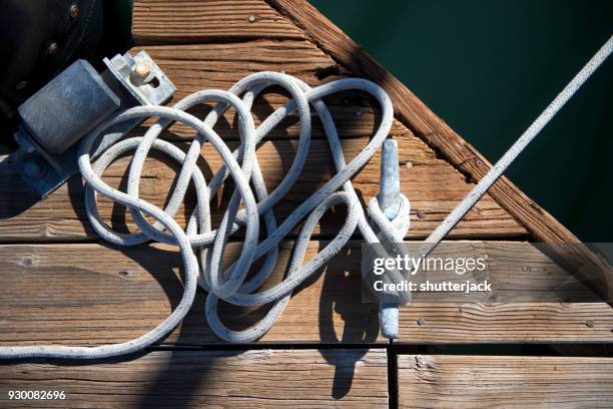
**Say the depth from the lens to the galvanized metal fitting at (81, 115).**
Roughly 1.24 m from the viewpoint.

